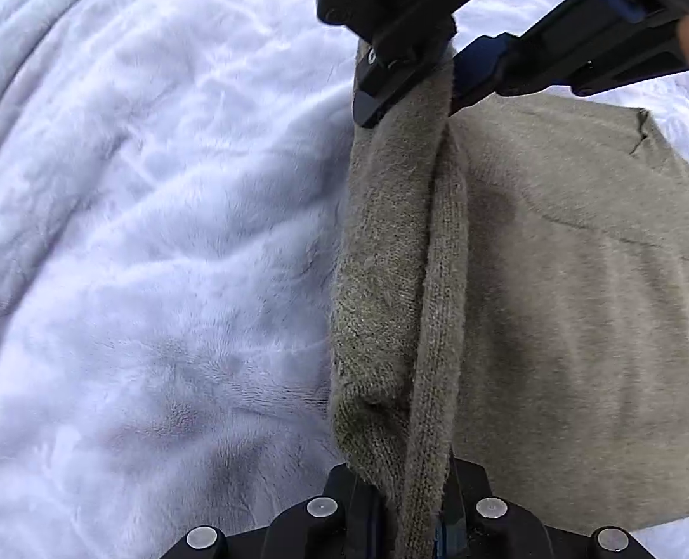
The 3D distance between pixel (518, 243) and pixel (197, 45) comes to 11 in.
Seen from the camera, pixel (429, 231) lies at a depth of 4 in.
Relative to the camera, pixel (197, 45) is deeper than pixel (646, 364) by 4 in.
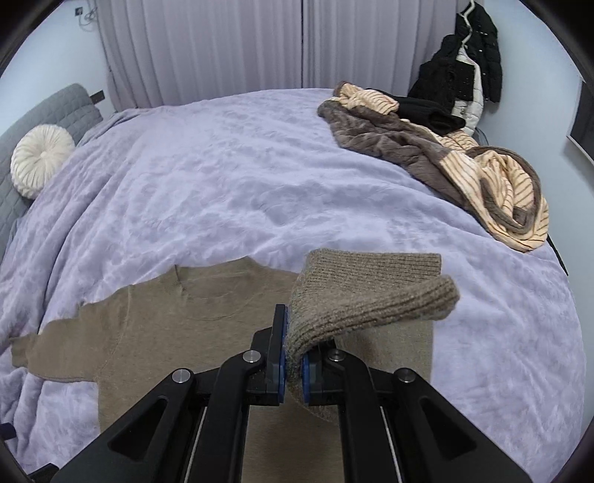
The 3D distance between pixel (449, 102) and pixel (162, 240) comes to 65 in.
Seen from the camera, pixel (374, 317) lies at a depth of 3 in.
